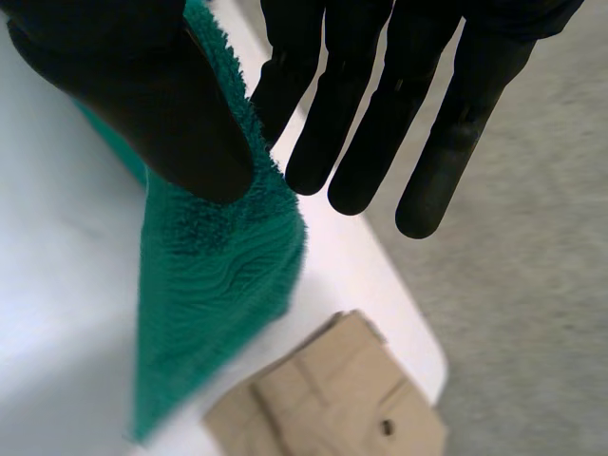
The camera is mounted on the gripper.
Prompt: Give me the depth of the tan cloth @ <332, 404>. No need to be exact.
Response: ~0.36 m

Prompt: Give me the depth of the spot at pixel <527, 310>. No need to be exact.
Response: ~0.61 m

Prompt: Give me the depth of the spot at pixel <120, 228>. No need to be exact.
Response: ~0.35 m

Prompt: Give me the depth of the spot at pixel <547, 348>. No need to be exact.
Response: ~0.60 m

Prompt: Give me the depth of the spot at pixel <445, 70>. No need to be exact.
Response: ~0.60 m

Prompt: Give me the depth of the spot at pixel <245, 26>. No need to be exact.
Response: ~0.77 m

